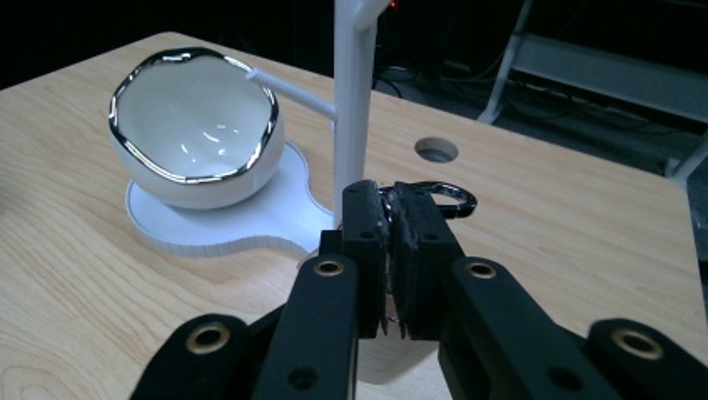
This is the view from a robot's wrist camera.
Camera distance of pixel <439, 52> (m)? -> 1.557
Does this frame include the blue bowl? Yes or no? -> No
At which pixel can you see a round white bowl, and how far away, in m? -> <196, 132>, 0.337m
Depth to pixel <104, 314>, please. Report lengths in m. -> 0.260
